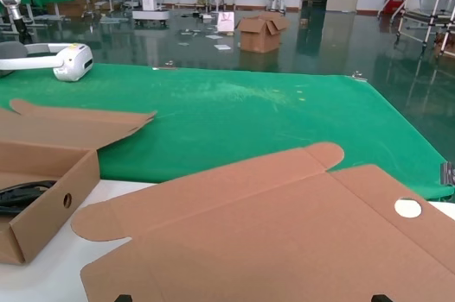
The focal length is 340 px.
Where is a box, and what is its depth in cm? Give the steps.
Pixel: (261, 30)
Edge pixels: (263, 13), (263, 52)
Span in the image = 52 − 13 = 39 px
Physical span ≈ 37.2 cm
Depth = focal length × physical span ÷ span in the image = 340 × 37.2 ÷ 39 = 324.3 cm
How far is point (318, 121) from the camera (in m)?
0.665
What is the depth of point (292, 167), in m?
0.421
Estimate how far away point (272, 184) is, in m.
0.392
